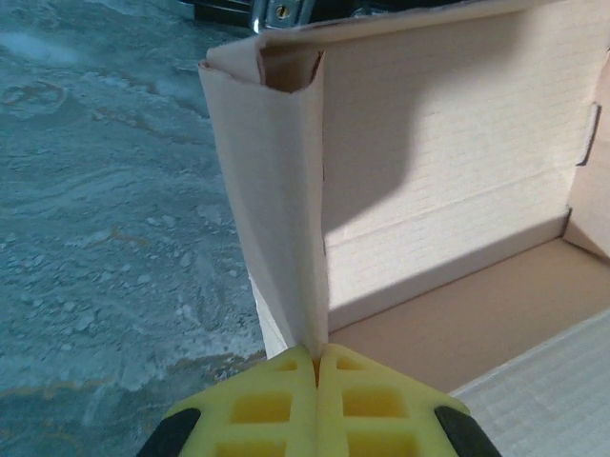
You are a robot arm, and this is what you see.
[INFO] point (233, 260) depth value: 145 mm
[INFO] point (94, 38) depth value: 165 mm
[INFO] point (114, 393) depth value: 120 mm
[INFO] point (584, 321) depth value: 134 mm
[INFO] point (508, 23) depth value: 111 mm
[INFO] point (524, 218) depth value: 154 mm
